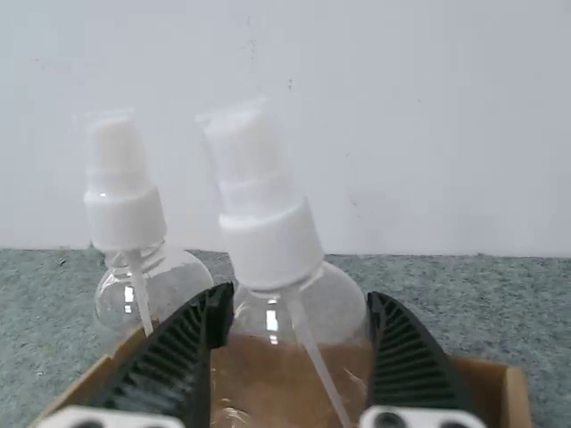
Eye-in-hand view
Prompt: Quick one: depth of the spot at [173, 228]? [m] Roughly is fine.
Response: Approx. 0.36 metres.

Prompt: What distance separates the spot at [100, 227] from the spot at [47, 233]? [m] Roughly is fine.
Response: Approx. 0.37 metres.

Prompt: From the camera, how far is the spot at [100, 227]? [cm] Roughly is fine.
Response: Approx. 12 centimetres.

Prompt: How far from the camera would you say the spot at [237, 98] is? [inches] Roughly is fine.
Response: Approx. 11 inches.

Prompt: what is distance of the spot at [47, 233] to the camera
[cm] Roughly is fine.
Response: Approx. 43 centimetres.

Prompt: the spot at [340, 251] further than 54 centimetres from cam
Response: No.

